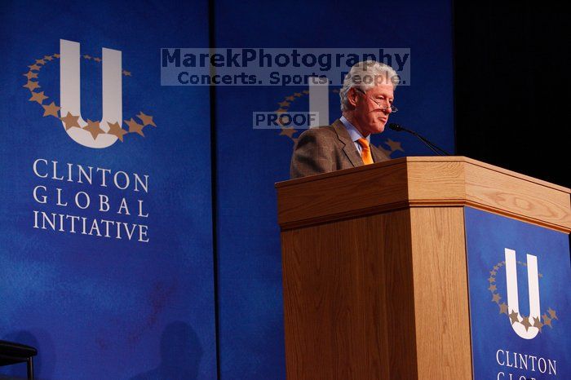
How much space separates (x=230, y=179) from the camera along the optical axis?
9.57 metres

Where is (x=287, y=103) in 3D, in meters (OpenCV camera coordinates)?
(0.01, -0.46, 9.94)

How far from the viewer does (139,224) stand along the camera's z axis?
354 inches

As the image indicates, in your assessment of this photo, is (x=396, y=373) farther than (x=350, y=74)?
No

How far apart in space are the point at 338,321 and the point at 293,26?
15.8 feet

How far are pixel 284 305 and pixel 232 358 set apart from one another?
346 centimetres

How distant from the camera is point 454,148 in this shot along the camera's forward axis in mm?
10156

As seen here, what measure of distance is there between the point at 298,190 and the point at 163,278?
10.8ft

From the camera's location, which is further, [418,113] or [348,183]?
[418,113]

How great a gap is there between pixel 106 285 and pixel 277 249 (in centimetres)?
121

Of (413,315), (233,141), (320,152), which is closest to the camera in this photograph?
(413,315)

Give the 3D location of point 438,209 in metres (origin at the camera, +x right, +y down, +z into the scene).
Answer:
(0.42, 0.06, 5.21)

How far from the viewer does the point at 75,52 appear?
8.97 meters

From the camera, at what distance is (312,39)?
10.1 meters

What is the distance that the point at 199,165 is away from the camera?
9.48 meters

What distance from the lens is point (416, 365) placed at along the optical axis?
16.4 feet

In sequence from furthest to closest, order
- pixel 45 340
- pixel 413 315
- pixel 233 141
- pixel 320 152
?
pixel 233 141
pixel 45 340
pixel 320 152
pixel 413 315

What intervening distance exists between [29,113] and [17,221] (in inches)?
23.1

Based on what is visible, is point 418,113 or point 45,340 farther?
point 418,113

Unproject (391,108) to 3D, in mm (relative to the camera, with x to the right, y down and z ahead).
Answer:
(453, -345, 7980)

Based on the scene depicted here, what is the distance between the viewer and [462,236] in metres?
5.19

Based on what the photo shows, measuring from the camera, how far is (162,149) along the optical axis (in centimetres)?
930

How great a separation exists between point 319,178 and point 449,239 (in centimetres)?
63
